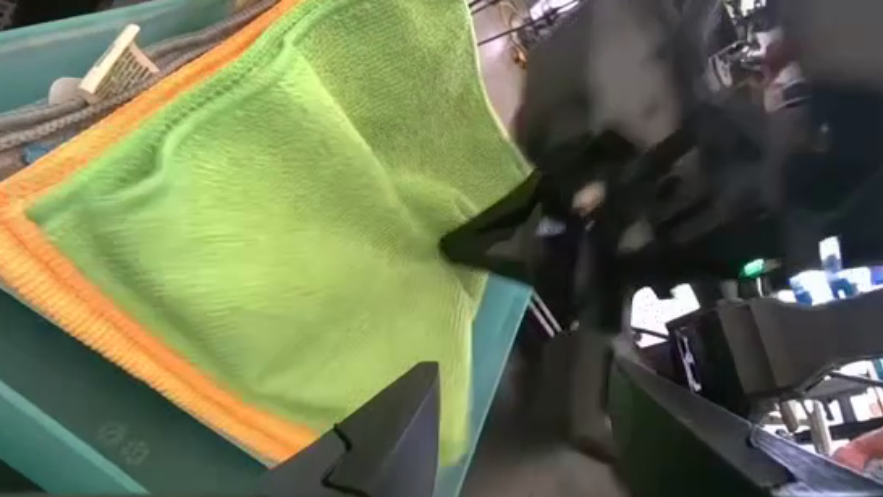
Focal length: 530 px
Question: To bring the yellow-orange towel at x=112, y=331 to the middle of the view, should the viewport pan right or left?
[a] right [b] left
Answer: b

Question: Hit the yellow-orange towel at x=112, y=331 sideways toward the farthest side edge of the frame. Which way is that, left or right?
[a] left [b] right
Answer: b

